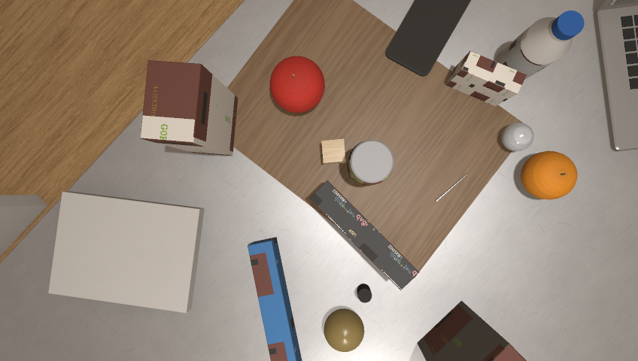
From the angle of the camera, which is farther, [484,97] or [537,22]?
[484,97]

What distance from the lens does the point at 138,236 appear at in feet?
1.941

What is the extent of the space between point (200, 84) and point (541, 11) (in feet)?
1.735

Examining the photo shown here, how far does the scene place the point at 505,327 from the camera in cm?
57.8

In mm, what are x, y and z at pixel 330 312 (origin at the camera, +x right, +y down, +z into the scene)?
(18, 207, 593)

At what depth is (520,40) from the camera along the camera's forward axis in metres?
0.505

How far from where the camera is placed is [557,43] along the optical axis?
1.509ft

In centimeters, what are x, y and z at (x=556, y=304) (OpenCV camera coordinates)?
(36.1, 18.9, 57.5)

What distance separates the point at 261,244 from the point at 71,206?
316 mm

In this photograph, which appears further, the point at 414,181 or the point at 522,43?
the point at 414,181

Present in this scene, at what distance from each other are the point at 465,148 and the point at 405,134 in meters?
0.094

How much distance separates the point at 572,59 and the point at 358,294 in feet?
1.601

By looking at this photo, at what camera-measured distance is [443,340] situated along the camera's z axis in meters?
0.530

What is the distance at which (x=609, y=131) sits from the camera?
575 millimetres

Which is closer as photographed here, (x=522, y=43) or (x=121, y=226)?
(x=522, y=43)

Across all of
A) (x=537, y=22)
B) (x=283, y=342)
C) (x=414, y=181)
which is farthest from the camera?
(x=414, y=181)

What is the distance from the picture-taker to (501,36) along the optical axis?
59.1cm

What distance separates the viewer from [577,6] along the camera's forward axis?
1.924 ft

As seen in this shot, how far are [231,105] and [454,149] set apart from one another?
13.86 inches

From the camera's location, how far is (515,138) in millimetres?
546

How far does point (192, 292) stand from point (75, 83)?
1302 mm

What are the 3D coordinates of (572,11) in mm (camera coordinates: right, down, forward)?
(295, -197, 440)

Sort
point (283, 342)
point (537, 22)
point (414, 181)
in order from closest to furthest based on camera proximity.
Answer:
point (537, 22)
point (283, 342)
point (414, 181)
